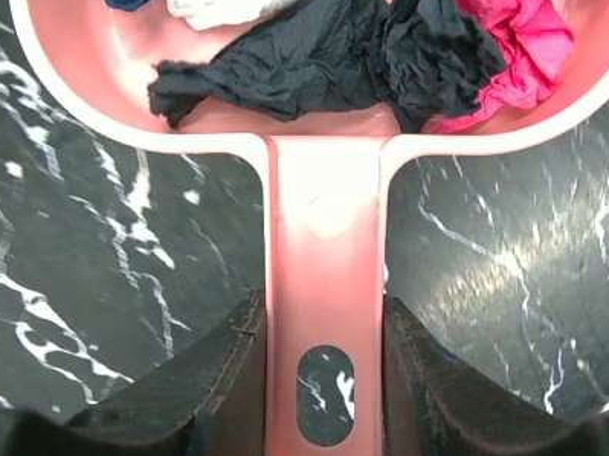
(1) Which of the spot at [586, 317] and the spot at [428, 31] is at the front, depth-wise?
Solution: The spot at [428, 31].
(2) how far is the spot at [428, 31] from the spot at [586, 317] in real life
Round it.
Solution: 19 centimetres.
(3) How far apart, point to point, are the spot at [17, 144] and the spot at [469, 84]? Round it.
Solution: 24 centimetres.
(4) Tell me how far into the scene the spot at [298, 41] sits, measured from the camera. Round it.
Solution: 15 centimetres.
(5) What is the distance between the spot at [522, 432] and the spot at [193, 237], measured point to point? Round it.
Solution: 27 centimetres.
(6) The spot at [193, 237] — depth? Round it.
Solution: 29 centimetres.
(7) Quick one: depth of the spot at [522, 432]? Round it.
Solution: 3 centimetres.
